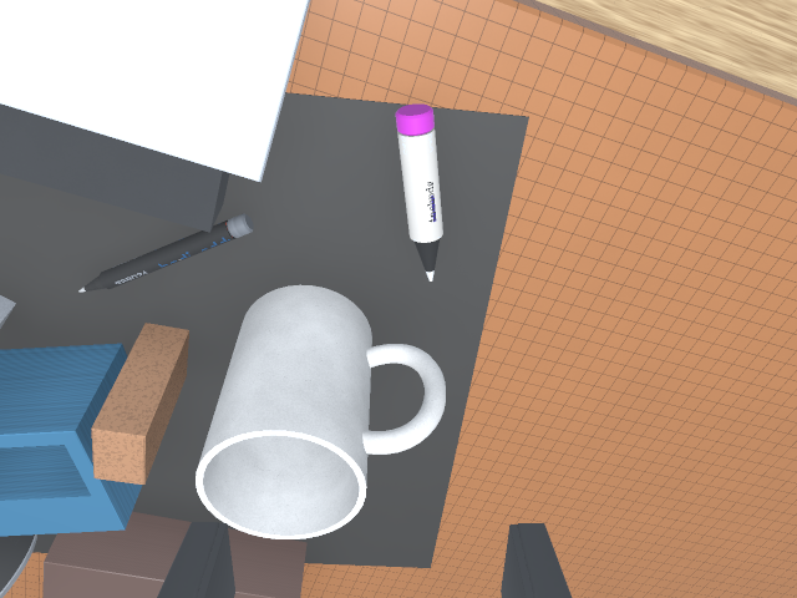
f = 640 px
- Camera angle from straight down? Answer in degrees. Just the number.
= 35
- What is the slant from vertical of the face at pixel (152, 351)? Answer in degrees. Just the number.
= 0
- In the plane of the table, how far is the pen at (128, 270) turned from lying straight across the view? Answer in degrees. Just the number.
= 24
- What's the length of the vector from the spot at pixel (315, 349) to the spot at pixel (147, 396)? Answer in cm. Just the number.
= 8.2
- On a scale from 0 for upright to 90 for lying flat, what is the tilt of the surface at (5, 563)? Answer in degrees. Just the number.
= 14
